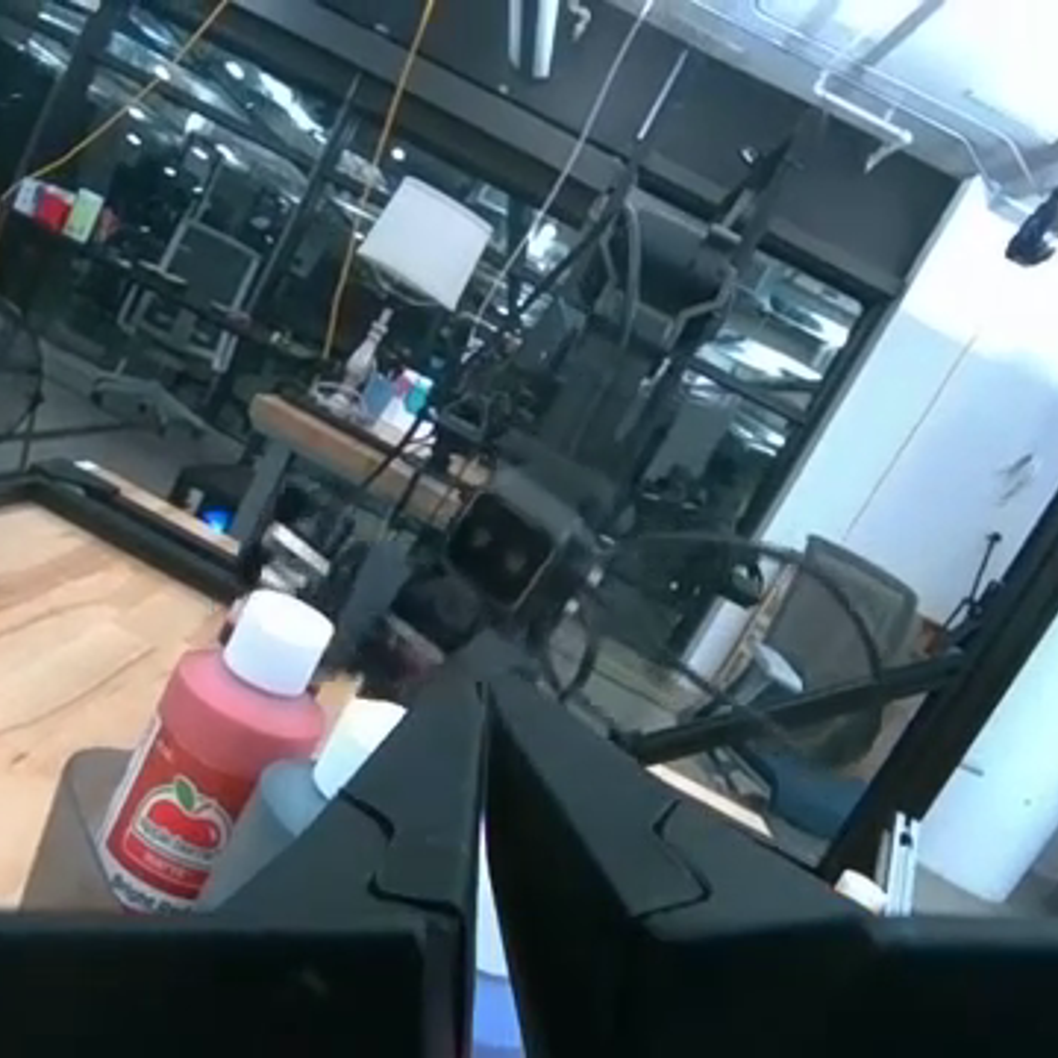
If you swept your gaze across the photo from one side edge to the other, which edge, right or left, should you start from to reach the white cap located at column 280, row 630 as early as possible?
Answer:
left
If a grasp were aimed at the exact centre of this view, on which side of the pink bottle located at column 242, row 715 would the gripper close, left or right?
Answer:
right
